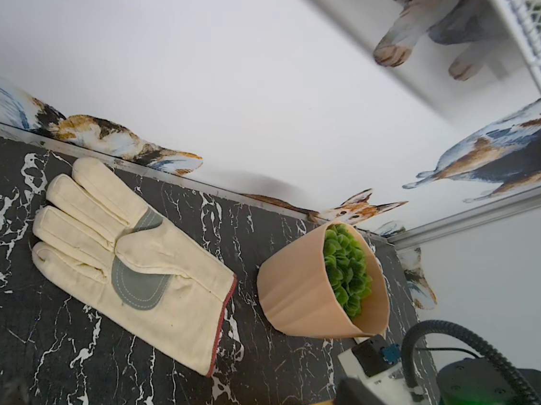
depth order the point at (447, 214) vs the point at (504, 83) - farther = the point at (447, 214)
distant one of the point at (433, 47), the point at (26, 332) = the point at (433, 47)
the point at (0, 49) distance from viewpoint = 0.234 m
